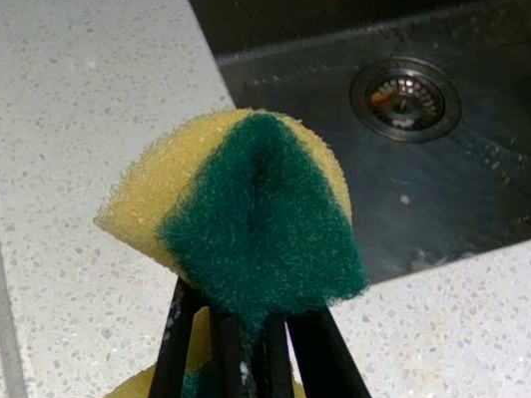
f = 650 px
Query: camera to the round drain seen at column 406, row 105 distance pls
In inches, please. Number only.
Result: 27.4
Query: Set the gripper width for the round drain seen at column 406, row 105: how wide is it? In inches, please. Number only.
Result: 4.6
